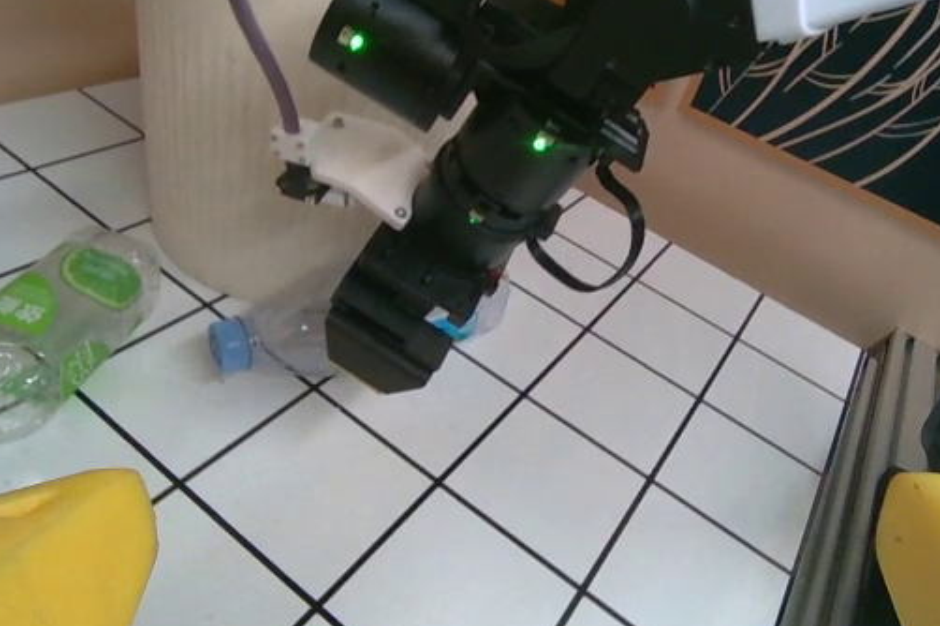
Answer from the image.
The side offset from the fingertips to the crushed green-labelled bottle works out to 9.6 inches to the left.
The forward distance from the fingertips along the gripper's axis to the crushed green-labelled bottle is 9.3 inches.
